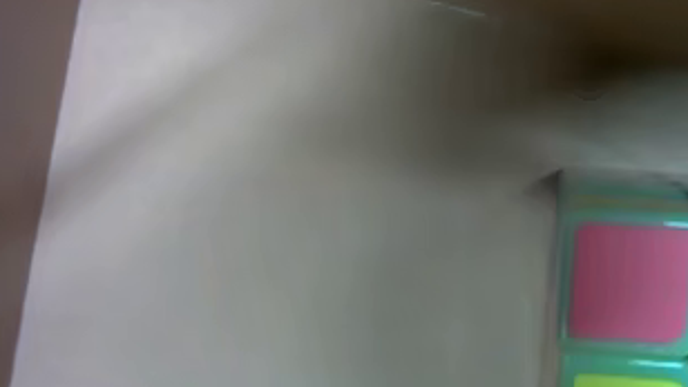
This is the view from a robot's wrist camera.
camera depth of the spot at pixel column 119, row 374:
17.1 cm
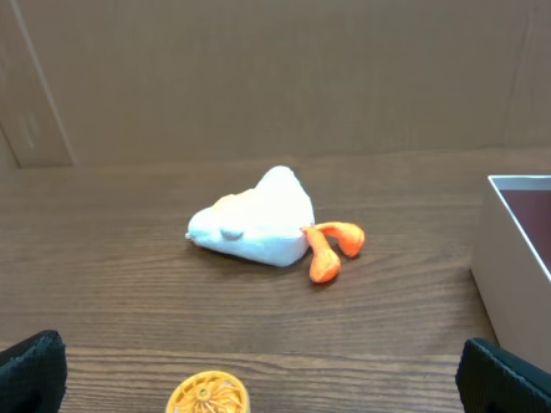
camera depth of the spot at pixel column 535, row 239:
32.6 cm
